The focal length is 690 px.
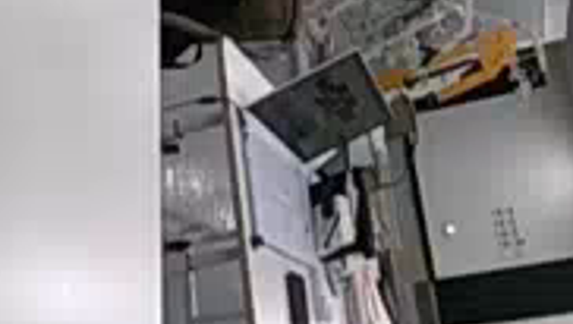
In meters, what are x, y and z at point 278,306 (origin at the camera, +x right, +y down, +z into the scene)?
(-0.015, 0.248, 1.184)

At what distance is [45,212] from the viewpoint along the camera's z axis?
0.462 metres

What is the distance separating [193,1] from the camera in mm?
1484

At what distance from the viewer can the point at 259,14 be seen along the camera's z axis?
1.664m

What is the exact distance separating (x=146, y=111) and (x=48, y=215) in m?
0.187

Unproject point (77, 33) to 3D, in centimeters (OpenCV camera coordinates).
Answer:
(-17.0, -10.5, 54.5)

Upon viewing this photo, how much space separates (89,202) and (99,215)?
0.014m

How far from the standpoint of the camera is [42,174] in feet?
1.535

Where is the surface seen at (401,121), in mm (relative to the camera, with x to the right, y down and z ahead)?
(766, -278, 4631)

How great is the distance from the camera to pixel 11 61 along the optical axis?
0.462 metres

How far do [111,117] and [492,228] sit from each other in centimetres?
839.1

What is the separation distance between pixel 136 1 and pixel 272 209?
0.653 m

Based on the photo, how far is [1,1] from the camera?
46.5 cm

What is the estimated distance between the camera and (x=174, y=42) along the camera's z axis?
1.552 metres

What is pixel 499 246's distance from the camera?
8480mm

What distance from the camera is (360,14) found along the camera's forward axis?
5.205 m
